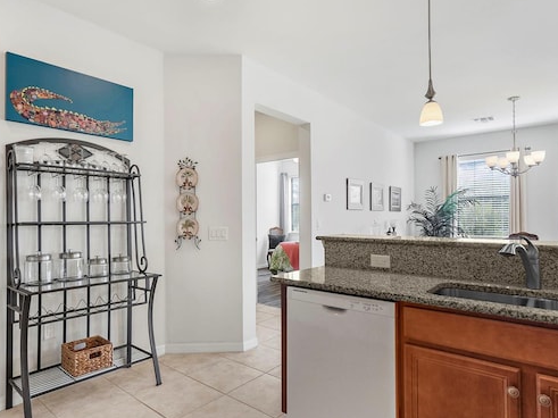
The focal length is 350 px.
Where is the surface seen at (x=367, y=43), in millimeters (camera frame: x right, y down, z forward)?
(766, -1443, 3176)

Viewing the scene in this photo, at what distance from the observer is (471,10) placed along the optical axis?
270cm

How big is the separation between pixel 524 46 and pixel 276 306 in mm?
3797

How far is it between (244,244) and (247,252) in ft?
0.29

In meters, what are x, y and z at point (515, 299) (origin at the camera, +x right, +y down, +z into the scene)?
(1.09, 0.42, 1.69)

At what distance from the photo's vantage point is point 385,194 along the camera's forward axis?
632cm

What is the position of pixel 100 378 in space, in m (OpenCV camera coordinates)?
(-1.33, 1.26, 2.48)

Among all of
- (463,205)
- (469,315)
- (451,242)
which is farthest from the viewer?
(463,205)

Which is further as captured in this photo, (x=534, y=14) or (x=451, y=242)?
(x=534, y=14)

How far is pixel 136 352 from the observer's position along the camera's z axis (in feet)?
9.12

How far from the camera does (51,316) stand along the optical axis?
2208 millimetres

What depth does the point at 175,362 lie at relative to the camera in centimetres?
282

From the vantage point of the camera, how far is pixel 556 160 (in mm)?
6131

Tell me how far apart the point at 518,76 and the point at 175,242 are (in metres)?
4.02

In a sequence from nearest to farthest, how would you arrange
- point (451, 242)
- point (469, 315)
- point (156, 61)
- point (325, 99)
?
1. point (469, 315)
2. point (451, 242)
3. point (156, 61)
4. point (325, 99)

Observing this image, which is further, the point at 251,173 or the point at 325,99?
the point at 325,99

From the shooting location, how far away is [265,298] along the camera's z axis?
514 cm

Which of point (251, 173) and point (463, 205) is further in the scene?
point (463, 205)

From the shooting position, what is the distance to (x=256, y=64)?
3413 millimetres

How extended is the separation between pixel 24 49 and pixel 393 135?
586 centimetres

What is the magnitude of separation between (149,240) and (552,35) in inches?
149

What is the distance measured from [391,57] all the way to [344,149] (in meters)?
1.69

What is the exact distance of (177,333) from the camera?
3035 millimetres
